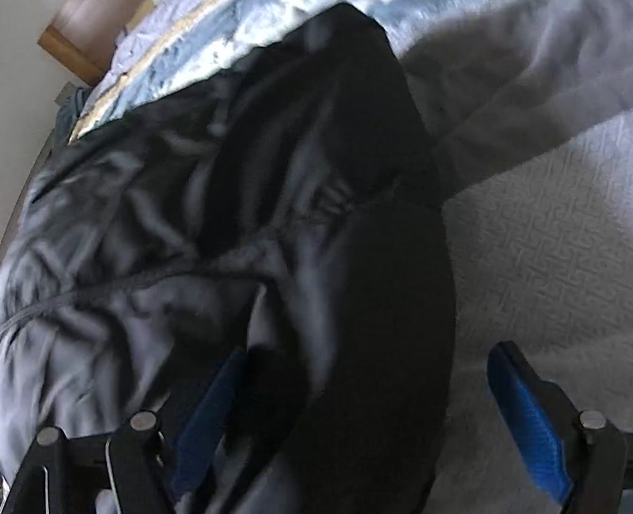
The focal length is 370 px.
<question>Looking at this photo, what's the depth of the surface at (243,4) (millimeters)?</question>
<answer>648 millimeters</answer>
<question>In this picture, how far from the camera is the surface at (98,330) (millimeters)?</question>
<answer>136 millimeters</answer>
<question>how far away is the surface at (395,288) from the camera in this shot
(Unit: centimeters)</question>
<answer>11.5 centimeters</answer>
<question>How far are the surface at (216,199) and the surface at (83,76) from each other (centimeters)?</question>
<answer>193.2 centimeters</answer>
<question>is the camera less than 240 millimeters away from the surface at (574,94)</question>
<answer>yes</answer>
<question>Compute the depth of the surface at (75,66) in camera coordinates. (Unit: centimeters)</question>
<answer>137.4 centimeters</answer>
